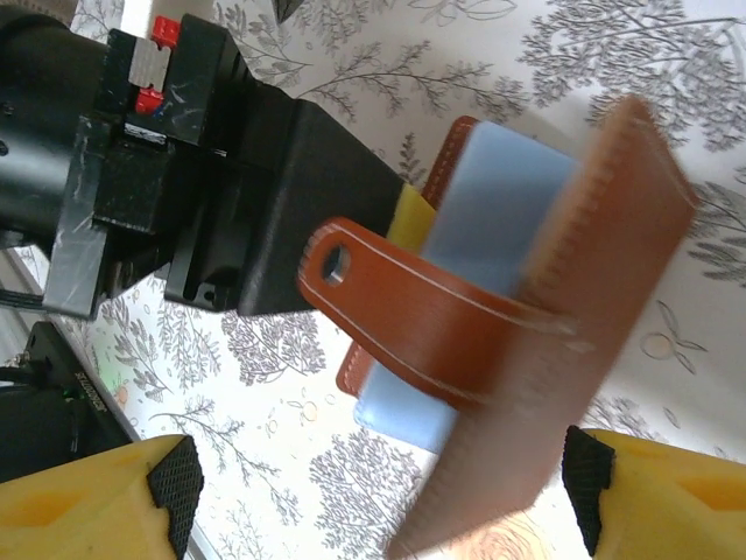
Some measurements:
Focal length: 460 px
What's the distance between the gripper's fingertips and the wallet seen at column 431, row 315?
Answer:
0.036 meters.
